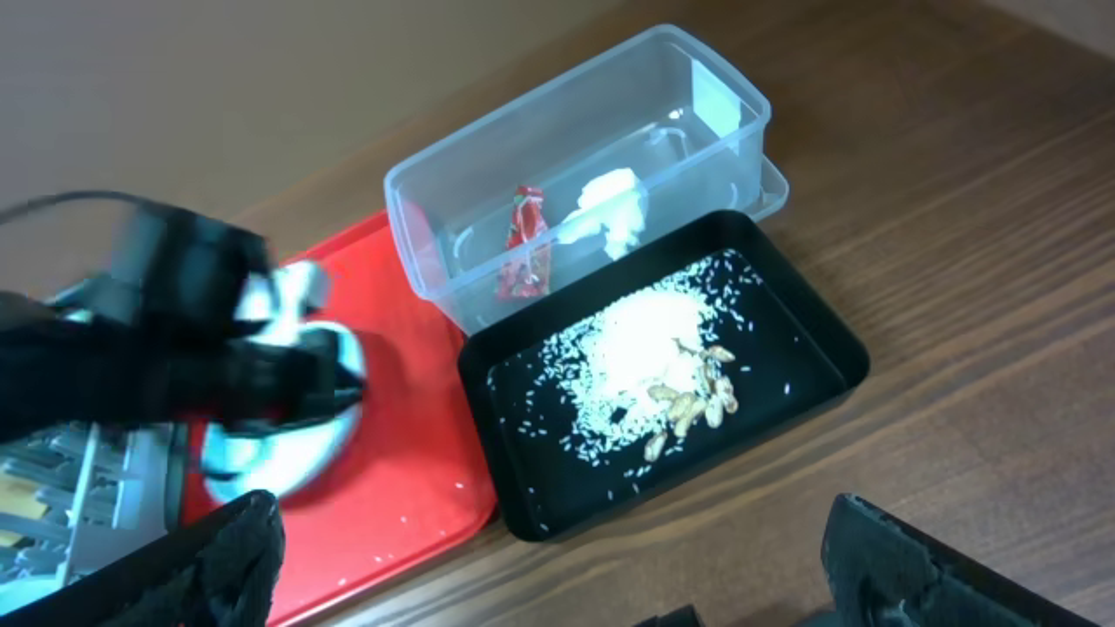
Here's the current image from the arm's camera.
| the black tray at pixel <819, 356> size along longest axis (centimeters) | 27 |
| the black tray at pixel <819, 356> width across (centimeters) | 18 |
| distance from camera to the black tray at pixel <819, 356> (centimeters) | 41 |
